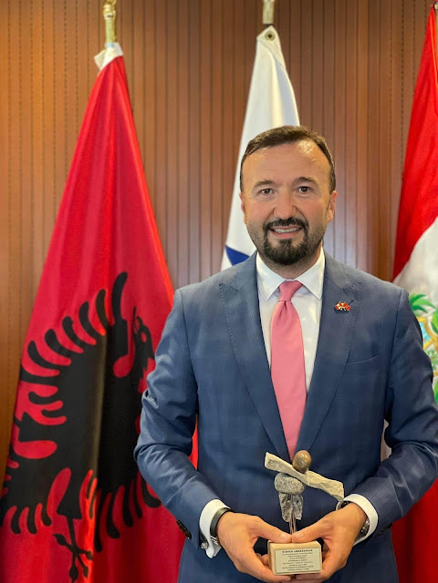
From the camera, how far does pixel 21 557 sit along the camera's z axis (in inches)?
78.7

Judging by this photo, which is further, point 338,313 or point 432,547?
point 432,547

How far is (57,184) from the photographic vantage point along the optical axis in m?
2.42

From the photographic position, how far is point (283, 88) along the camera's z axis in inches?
85.7

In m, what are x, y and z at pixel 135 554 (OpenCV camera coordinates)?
(-0.28, 0.89, 2.13)

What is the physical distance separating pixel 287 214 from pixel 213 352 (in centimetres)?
36

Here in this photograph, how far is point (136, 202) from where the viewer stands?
2.11 metres

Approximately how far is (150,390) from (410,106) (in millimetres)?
1600

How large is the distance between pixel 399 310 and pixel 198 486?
608 millimetres

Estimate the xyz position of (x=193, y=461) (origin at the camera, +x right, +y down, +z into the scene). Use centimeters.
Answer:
(-8, 54, 201)

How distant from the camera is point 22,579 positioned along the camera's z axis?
199cm

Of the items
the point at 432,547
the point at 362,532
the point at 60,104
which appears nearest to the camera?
the point at 362,532

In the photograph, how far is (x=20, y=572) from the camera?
200 centimetres

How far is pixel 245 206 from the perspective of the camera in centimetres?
155

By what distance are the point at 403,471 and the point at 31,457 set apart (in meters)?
1.21

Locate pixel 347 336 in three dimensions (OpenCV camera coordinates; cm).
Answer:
(29, 10, 143)

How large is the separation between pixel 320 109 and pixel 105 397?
1348 mm

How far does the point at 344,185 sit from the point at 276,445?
4.47 ft

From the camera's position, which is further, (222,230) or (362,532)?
(222,230)

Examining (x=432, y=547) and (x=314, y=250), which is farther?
(x=432, y=547)

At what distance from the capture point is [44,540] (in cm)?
201

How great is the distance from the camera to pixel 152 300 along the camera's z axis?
6.92ft

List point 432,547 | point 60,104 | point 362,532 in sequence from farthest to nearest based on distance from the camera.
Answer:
1. point 60,104
2. point 432,547
3. point 362,532
